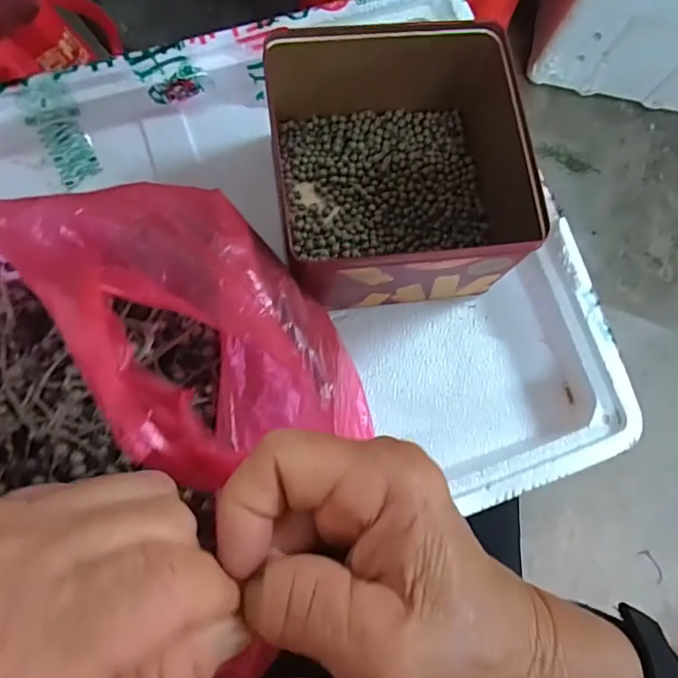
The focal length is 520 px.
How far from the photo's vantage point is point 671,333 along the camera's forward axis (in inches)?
39.72

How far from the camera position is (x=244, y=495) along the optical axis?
153 mm

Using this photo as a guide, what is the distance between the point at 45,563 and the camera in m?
0.125

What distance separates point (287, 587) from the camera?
14.6 centimetres

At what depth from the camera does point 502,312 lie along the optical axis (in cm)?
47.9

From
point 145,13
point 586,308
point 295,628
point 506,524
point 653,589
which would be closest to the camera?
point 295,628

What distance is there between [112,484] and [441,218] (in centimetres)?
38.2

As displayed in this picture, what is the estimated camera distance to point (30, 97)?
43.7 centimetres

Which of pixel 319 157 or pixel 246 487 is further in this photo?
pixel 319 157

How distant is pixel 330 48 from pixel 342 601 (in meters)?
0.405

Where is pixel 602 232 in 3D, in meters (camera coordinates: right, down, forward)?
(0.526, -0.214, 1.031)

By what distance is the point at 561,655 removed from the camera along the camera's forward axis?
16.8cm

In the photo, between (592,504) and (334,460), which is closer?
(334,460)

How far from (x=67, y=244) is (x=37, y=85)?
253mm

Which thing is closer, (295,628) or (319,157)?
(295,628)

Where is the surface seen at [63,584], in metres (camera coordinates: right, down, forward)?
(-0.065, 0.058, 0.122)

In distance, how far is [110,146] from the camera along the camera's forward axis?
1.591ft

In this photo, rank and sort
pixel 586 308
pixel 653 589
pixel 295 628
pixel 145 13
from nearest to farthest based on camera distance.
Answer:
pixel 295 628 < pixel 586 308 < pixel 653 589 < pixel 145 13

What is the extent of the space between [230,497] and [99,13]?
2.344 feet

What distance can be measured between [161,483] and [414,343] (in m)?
0.335

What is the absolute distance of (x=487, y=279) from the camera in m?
0.442

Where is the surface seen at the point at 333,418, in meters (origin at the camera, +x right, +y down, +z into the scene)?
(-0.004, 0.051, 0.334)

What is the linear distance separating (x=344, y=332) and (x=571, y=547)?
28.64 inches
